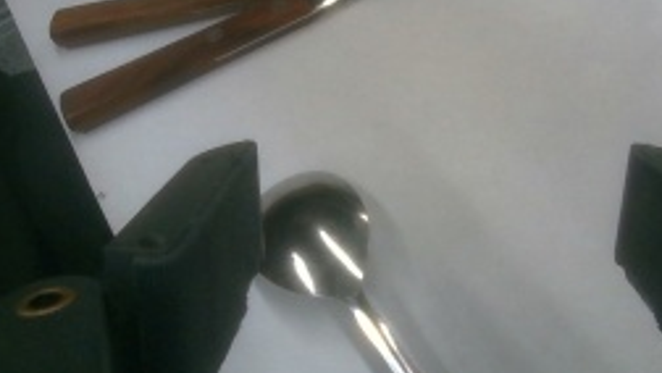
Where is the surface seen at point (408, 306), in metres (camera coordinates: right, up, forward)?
(0.023, -0.034, 0.165)

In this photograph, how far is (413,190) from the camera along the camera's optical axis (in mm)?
181

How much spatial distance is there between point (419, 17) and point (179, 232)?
0.164 m

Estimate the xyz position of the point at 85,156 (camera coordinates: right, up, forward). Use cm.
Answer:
(-8.7, 1.1, 21.3)

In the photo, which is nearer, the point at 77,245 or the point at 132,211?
the point at 132,211

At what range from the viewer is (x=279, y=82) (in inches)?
8.30

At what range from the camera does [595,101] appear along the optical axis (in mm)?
181

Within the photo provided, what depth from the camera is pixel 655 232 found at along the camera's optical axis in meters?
0.085

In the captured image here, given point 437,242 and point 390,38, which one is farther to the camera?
point 390,38

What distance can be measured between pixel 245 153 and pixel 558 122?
12.4cm

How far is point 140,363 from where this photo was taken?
2.70 inches

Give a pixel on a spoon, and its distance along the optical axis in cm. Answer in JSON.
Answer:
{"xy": [319, 242], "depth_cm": 16.7}

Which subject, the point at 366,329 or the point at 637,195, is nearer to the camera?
the point at 637,195

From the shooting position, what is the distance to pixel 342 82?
0.673 feet

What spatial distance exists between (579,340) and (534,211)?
39mm

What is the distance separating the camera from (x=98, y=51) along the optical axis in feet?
0.774

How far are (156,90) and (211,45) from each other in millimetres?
26

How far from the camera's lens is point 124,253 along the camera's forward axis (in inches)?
2.71
